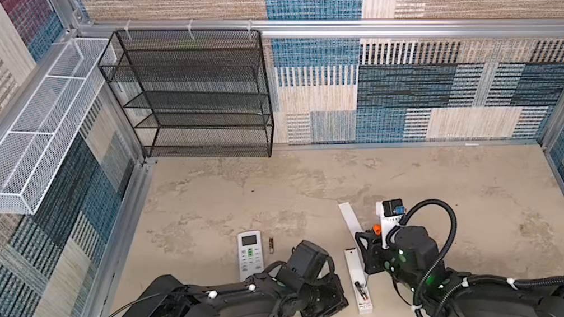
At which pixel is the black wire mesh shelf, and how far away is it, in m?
(185, 93), 1.129 m
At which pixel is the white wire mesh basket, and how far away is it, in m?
(13, 181), 0.709 m
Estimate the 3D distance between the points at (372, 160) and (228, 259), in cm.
48.3
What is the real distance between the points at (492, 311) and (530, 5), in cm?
73.1
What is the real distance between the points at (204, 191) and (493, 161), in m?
0.81
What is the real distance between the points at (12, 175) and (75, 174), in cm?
24.9
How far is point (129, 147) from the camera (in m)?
1.21
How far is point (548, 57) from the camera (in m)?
1.08
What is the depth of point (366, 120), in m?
1.23
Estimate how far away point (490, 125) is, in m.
1.26
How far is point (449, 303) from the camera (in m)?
0.67
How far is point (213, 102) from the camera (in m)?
1.15
